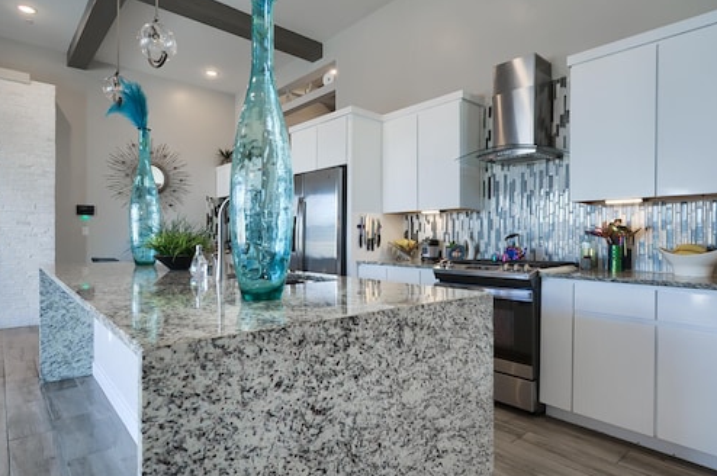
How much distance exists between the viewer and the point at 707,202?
93.4 inches

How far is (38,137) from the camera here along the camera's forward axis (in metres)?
4.89

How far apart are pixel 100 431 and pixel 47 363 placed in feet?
3.54

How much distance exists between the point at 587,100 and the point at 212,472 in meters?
2.81

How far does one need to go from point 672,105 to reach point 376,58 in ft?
9.83

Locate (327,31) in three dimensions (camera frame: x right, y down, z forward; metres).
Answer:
(-0.37, -2.44, 4.99)

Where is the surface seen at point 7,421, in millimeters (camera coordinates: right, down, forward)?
(-1938, 1017, 2324)

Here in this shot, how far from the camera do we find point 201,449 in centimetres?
74

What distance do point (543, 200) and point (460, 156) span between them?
713mm

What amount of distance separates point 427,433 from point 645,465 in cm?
152

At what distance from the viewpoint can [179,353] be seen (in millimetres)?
715

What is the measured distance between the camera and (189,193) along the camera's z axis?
6.52 m

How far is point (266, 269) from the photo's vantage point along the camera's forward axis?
3.70 feet

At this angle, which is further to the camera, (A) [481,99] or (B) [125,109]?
(A) [481,99]

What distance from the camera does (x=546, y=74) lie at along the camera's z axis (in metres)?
3.03

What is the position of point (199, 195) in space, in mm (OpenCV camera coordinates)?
(-2499, -671, 6627)

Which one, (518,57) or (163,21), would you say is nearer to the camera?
(518,57)

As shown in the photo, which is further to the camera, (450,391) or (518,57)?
(518,57)

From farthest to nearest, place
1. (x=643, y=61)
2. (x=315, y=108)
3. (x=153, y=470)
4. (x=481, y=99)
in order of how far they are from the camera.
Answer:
(x=315, y=108) → (x=481, y=99) → (x=643, y=61) → (x=153, y=470)

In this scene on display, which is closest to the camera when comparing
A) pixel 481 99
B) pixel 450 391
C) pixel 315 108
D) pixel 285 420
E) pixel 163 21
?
pixel 285 420

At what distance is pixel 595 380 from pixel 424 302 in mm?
1678

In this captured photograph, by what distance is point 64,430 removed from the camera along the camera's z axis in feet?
7.33

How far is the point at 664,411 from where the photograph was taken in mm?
2000
